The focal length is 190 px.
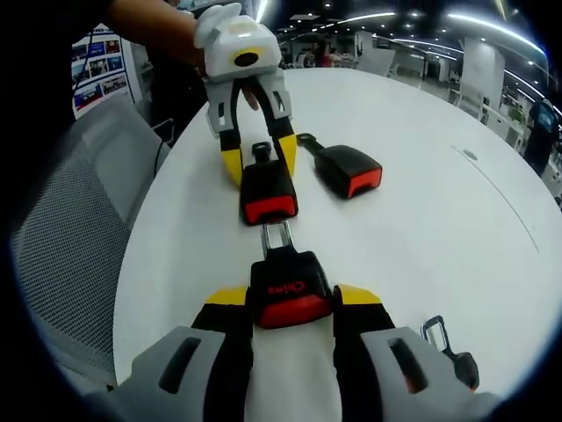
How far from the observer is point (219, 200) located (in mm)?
208

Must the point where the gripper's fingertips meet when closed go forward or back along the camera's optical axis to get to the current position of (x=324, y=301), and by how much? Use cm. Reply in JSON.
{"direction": "back", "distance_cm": 2.4}

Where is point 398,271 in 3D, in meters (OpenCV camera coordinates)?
(0.092, 0.052, 0.127)

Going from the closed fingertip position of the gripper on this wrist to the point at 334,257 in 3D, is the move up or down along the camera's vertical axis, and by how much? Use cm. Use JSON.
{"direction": "up", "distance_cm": 2.1}

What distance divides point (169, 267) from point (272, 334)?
4.57 inches

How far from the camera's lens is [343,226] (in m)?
0.17

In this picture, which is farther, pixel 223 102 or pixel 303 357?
pixel 223 102

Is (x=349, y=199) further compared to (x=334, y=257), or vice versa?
(x=349, y=199)

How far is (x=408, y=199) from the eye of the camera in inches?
7.14

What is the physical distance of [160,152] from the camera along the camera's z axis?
31.6 cm

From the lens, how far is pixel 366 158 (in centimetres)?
18.2

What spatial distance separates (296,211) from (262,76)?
0.16 m

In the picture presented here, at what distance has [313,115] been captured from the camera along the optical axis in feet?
1.25

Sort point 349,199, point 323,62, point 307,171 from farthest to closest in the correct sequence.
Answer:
point 323,62, point 307,171, point 349,199

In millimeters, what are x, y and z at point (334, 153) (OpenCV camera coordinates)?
(53, -62, 199)

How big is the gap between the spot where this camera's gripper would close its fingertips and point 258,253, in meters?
0.05

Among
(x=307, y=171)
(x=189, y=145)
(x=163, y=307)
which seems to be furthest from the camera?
(x=189, y=145)

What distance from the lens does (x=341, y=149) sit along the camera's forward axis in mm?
203

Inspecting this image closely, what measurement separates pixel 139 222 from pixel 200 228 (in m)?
0.11

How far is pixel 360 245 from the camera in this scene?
15.0 cm

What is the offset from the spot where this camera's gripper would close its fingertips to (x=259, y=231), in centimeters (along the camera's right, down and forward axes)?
(-3.0, -4.0, 4.6)

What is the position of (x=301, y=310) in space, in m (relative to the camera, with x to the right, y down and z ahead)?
(0.009, 0.062, 0.099)

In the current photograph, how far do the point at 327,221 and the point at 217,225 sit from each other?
11.1 cm

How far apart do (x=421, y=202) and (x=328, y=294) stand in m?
0.16

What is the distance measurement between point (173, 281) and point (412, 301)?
8.08 inches

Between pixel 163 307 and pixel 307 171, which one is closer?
pixel 163 307

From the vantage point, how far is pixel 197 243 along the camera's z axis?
0.550ft
